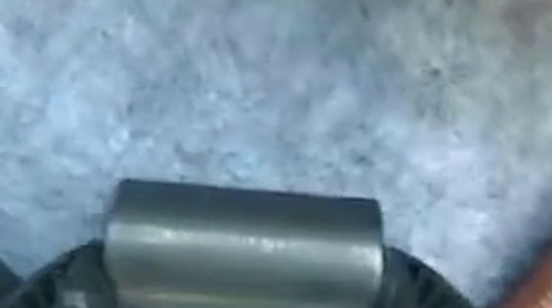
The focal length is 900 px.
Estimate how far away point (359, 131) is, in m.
0.114
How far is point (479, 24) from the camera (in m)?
0.110
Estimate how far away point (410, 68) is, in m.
0.111
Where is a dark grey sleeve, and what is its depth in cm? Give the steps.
Location: (244, 251)
Opposite edges: (103, 244), (384, 271)
Span in pixels = sqrt((384 - 103)**2 + (271 - 244)**2) = 282 px
Physical span ~ 3.3 cm
Depth = focal length * physical span / span in pixels = 900 * 3.3 / 282 = 10.5 cm
